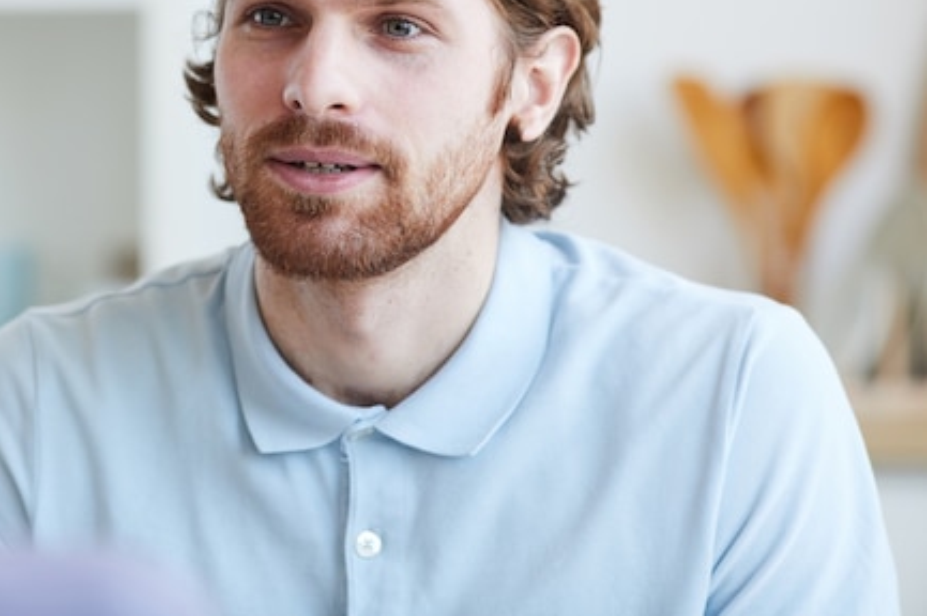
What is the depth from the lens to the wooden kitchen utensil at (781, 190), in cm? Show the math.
Edges: (783, 82), (783, 303)
Physical size parallel to the image plane ≈ 31.8 cm
Apparent size = 303 - 82 = 221 px
Focal length ≈ 1780 px
Distance = focal length × physical size / apparent size = 1780 × 31.8 / 221 = 256.1 cm
